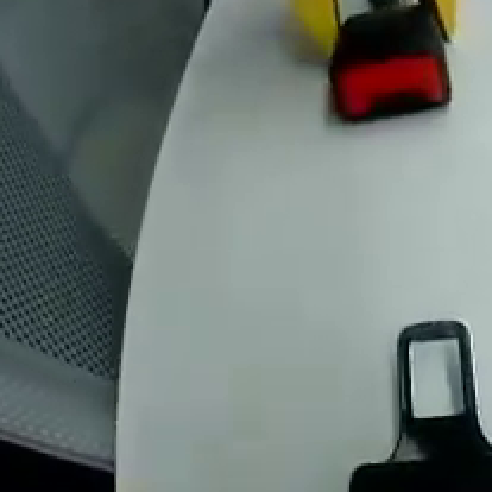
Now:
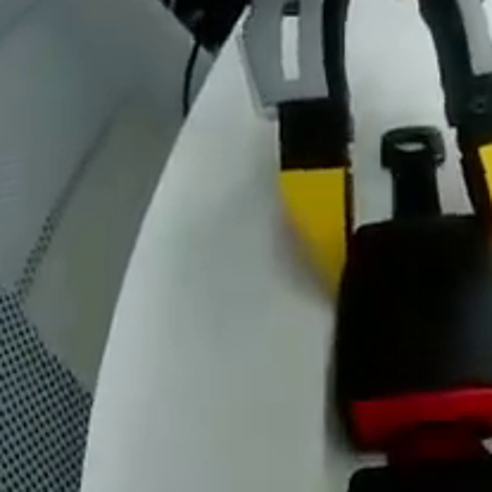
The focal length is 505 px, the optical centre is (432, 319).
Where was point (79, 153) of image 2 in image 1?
[123, 44]
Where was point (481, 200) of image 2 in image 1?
out of view
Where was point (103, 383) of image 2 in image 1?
[169, 142]
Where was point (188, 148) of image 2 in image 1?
[217, 22]
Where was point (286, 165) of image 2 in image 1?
out of view
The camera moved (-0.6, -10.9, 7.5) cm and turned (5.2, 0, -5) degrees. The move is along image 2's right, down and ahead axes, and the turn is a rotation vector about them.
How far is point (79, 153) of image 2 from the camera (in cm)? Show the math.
Match in image 1: (123, 44)
Lens distortion: too large to triangulate
Depth ≈ 25.1 cm
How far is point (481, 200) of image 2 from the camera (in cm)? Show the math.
Match in image 1: out of view, so can't triangulate
Depth ≈ 16.2 cm
